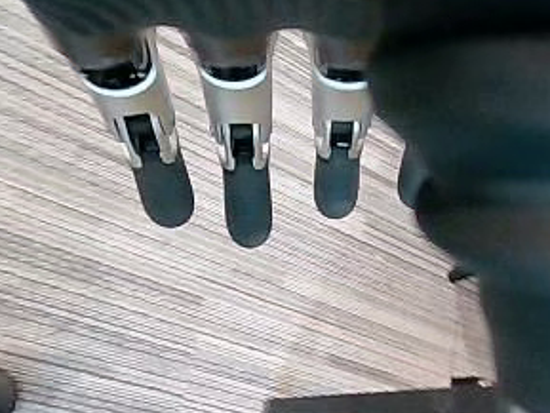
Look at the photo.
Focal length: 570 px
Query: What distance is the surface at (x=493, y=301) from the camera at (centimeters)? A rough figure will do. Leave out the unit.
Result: 6
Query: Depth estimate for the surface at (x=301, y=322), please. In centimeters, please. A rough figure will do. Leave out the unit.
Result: 67
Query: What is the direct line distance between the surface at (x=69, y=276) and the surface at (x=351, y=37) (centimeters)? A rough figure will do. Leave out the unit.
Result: 53
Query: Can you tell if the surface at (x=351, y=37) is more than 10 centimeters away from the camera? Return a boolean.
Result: False
